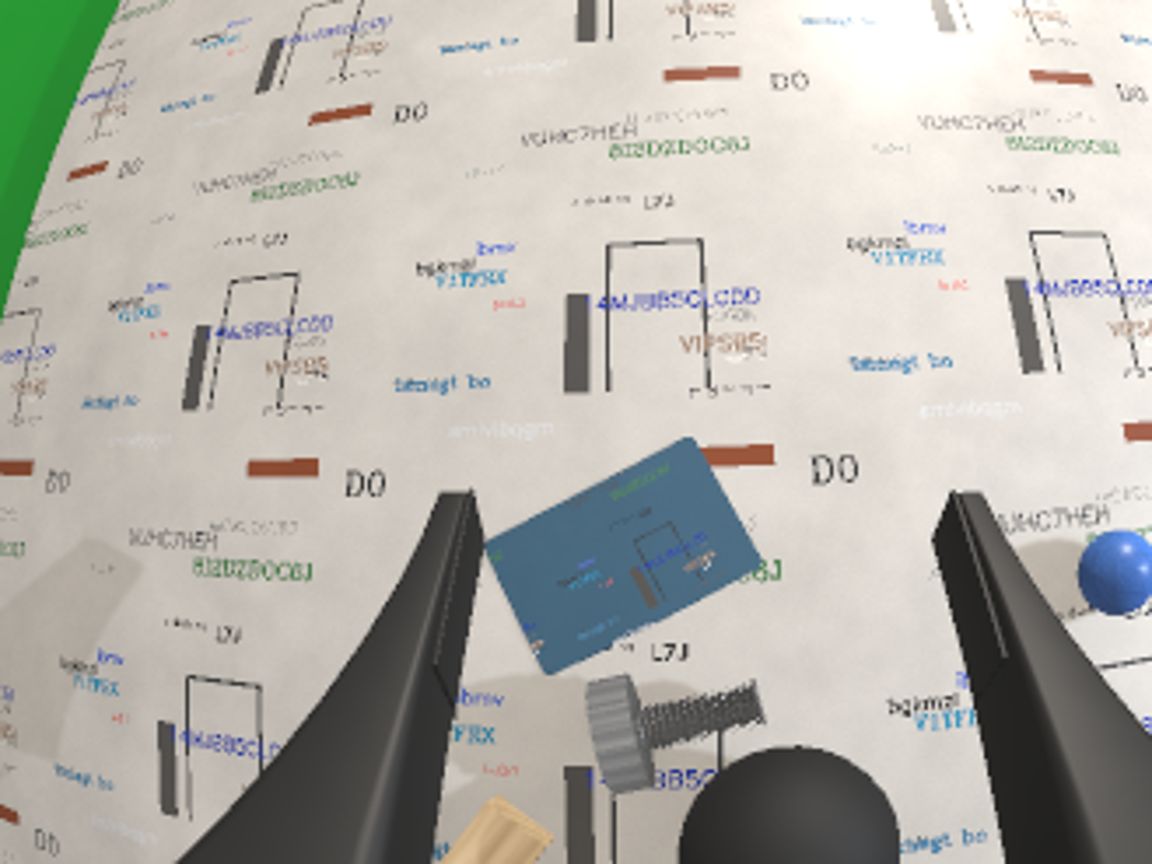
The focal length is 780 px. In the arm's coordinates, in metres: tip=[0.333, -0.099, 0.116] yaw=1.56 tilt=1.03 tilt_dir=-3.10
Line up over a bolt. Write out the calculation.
Bolt: pixel (656, 725)
Going straight down, the gripper lands at: (716, 582)
Offset right in the picture ≈ -0.018 m
Offset up in the picture ≈ -0.047 m
Picture right, in the arm's axes = (cos(yaw), sin(yaw)) = (cos(1.56), sin(1.56)) = (0.011, 1.000)
Picture up, in the arm's axes = (-sin(yaw), cos(yaw)) = (-1.000, 0.011)
Move = offset right × picture right + offset up × picture up = -0.018 × (0.011, 1.000) + (-0.047) × (-1.000, 0.011) = (0.047, -0.019) m
Target = tip + move = (0.333, -0.099) + (0.047, -0.019) = (0.380, -0.118) m
Distance to move = √(0.047² + (-0.019)²) = 0.051 m
Lined up to begin with (within 0.02 m)? 0.051 ≥ 0.02, so no
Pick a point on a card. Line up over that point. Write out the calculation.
Card: pixel (621, 557)
Going straight down, the gripper lands at: (716, 582)
Offset right in the picture ≈ -0.033 m
Offset up in the picture ≈ 0.010 m
Picture right, in the arm's axes = (cos(yaw), sin(yaw)) = (cos(1.56), sin(1.56)) = (0.011, 1.000)
Picture up, in the arm's axes = (-sin(yaw), cos(yaw)) = (-1.000, 0.011)
Move = offset right × picture right + offset up × picture up = -0.033 × (0.011, 1.000) + 0.010 × (-1.000, 0.011) = (-0.010, -0.033) m
Target = tip + move = (0.333, -0.099) + (-0.010, -0.033) = (0.323, -0.132) m
Distance to move = √((-0.010)² + (-0.033)²) = 0.034 m
Lined up to begin with (within 0.02 m)? 0.034 ≥ 0.02, so no
